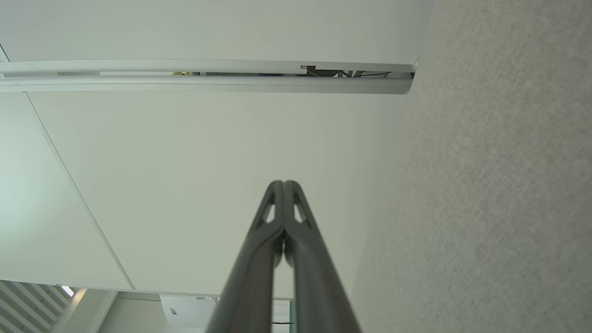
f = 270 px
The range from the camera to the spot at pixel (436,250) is 0.256 metres.
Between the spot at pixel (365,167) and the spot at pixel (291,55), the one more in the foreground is the spot at pixel (291,55).
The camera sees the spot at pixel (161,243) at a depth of 1.029 metres.
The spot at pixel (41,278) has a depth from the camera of 1.200 metres.
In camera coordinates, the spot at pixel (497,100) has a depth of 0.187 metres.
